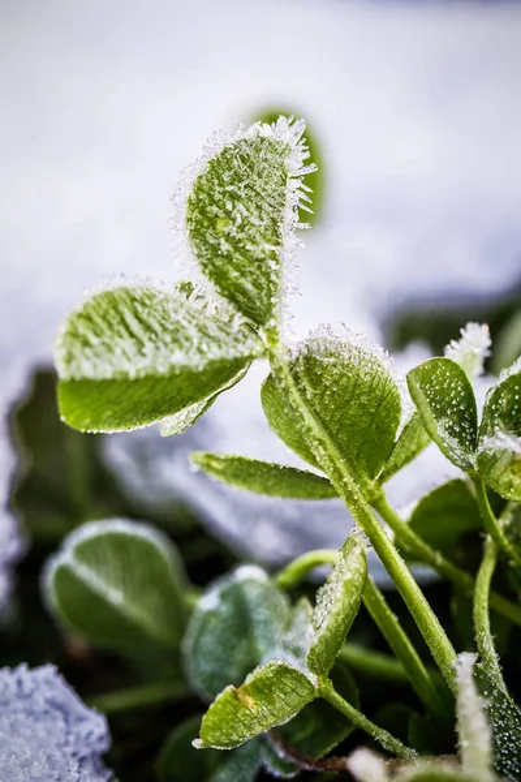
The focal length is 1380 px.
How far does the camera sit from the surface at (211, 308)? Give it in inches. Answer in a sentence.
=> The depth is 3.9 inches.
Depth to the green stem located at (365, 516), please. Give it in inches. Tell me briefly.
=> 3.8 inches, roughly.
For this image, determine the depth of the surface at (334, 623). Give it in inches. Tell me briefly.
=> Depth: 3.7 inches.
For this image, is the surface at (418, 518) less than 10 inches away from the camera? Reply YES or NO.
=> YES
What's the depth of the surface at (104, 370) in this frame? Give it in inches. Tell me briefly.
=> Somewhere near 3.6 inches.
I want to know how far the green stem located at (365, 516) is from the surface at (104, 370). Give it in inches. Tell me briefly.
=> Estimated: 0.8 inches.
